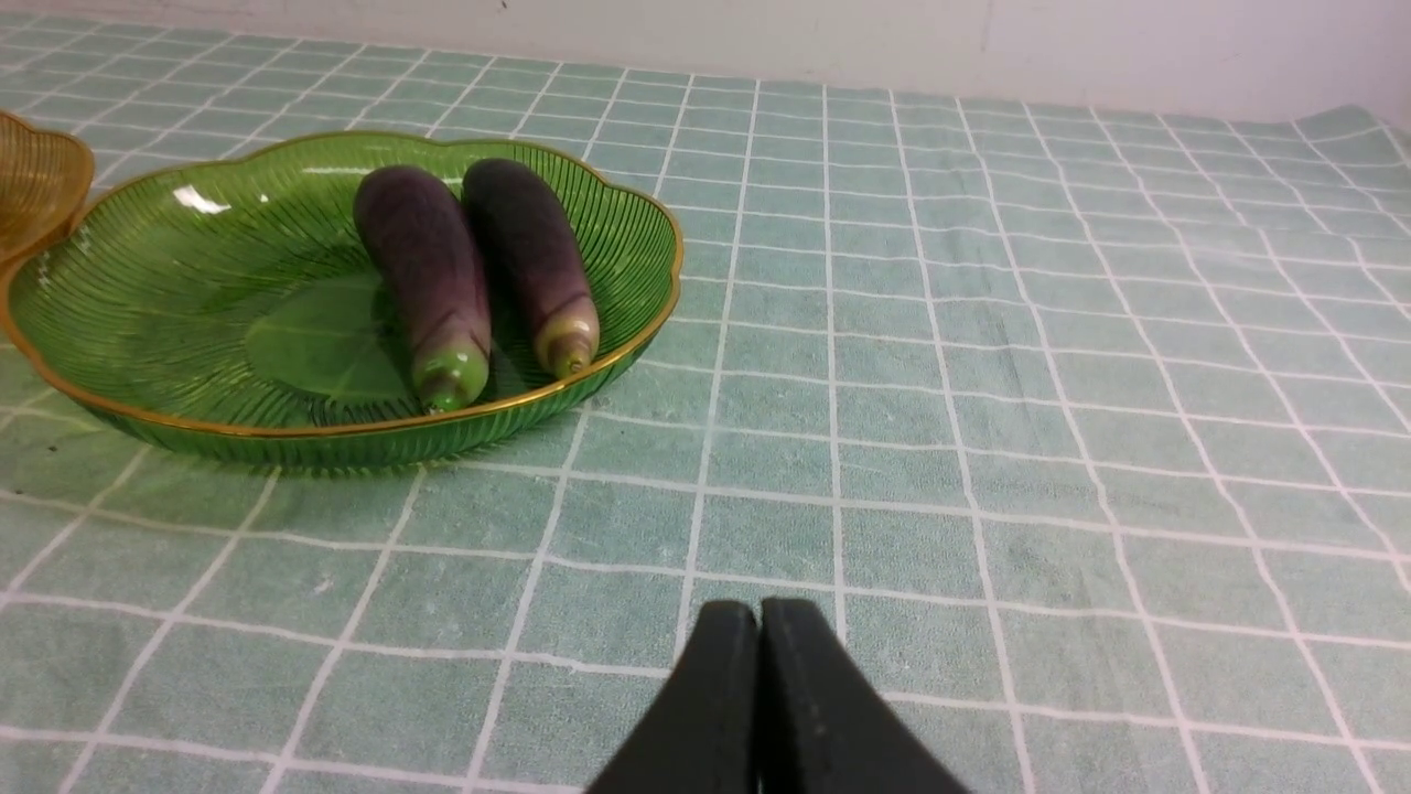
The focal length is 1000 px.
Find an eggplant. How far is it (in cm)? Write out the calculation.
Location: (409, 218)
Edges: (394, 297), (483, 265)
Size in the image = √((483 - 394)² + (297 - 265)²) = 95 px
Actual size ≈ 3.7 cm
Depth = focal length · actual size / size in the image = 1000 · 3.7 / 95 = 38.9 cm
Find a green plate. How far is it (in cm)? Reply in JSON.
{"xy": [203, 318], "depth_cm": 42.3}
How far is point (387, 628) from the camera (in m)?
0.30
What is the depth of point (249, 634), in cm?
29.0
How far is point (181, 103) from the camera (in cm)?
63.3
